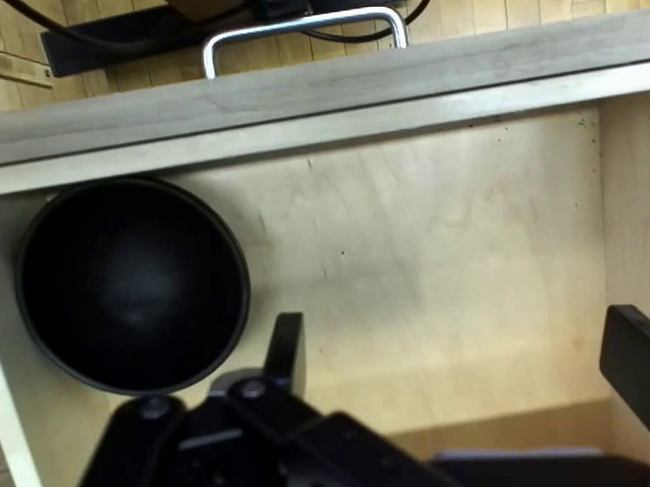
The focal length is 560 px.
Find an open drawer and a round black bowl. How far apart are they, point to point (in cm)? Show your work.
Open drawer: at (451, 267), depth ≈ 36.1 cm
Round black bowl: at (136, 283), depth ≈ 34.2 cm
Difference across the image ≈ 19.8 cm
Depth difference = 36.1 - 34.2 = 1.9 cm
Straight-line distance = √(difference across the image² + depth difference²) = √(19.8² + 1.9²) = 19.9 cm
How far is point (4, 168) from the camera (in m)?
0.247
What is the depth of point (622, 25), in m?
0.225
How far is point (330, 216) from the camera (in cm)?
35.0
